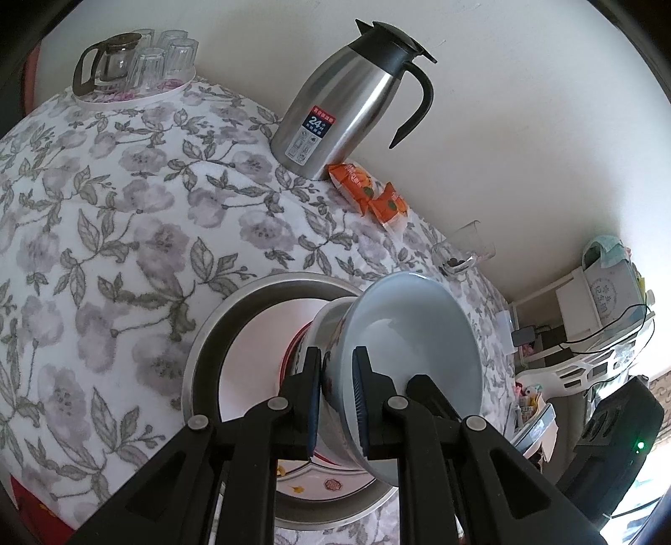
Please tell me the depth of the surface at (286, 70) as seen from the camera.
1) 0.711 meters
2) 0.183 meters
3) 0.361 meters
3
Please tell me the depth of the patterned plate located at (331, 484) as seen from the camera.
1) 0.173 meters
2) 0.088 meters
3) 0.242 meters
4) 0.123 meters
1
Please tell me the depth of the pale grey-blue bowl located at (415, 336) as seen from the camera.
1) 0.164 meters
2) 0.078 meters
1
